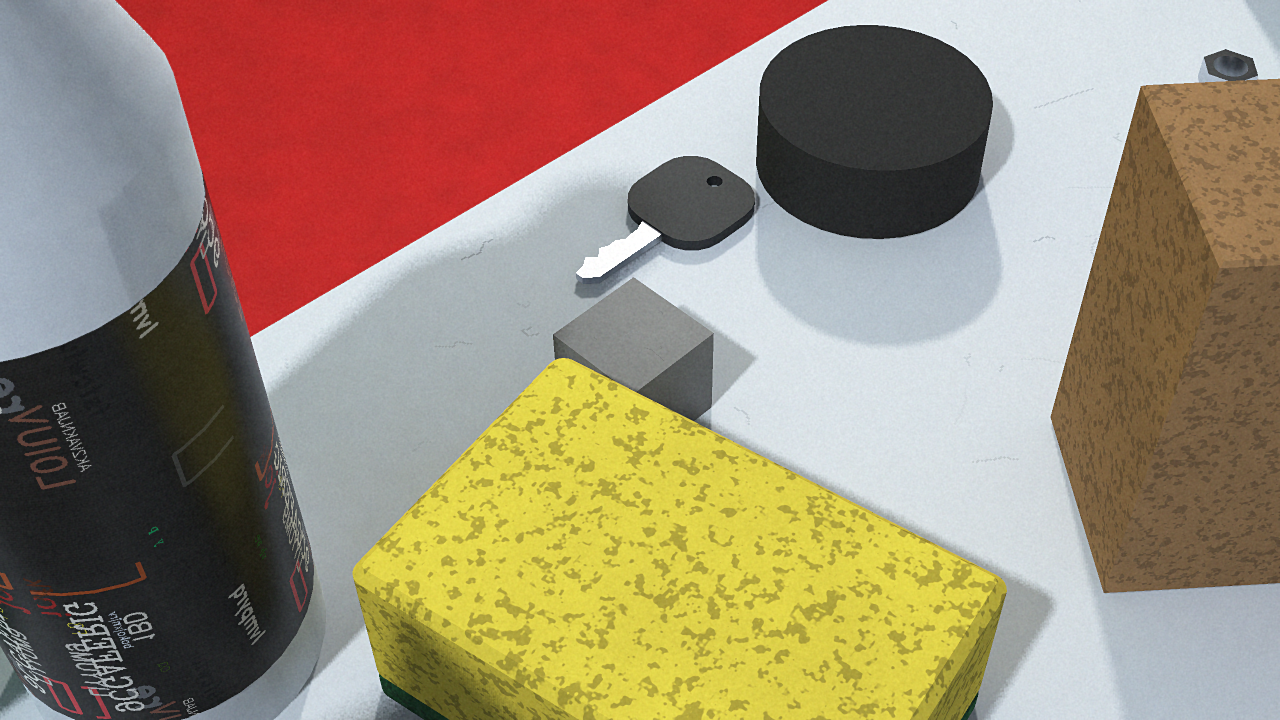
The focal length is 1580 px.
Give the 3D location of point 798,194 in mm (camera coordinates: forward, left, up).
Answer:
(385, -38, 40)

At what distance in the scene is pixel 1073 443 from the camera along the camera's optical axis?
330 mm

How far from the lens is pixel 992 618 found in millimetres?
268

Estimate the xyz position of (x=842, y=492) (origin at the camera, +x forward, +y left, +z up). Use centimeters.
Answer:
(33.4, -4.3, -2.8)

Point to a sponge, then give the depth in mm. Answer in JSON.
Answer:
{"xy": [660, 581], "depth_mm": 271}

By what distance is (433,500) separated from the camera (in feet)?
0.929

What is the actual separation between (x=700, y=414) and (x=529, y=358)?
0.139 feet

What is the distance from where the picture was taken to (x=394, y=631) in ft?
0.912

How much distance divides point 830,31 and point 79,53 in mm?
241

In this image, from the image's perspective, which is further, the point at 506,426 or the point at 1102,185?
the point at 1102,185

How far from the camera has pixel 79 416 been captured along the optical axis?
224 mm

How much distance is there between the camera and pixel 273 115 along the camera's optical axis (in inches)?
61.09

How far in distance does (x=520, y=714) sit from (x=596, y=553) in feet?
0.099

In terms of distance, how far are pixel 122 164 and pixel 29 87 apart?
0.016m

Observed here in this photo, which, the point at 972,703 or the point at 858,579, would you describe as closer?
the point at 858,579

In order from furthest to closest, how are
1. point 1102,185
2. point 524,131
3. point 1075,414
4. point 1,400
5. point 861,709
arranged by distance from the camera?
1. point 524,131
2. point 1102,185
3. point 1075,414
4. point 861,709
5. point 1,400

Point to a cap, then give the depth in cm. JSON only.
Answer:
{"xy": [872, 130], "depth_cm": 37.9}

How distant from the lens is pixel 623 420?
0.968 ft

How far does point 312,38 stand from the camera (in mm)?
1635
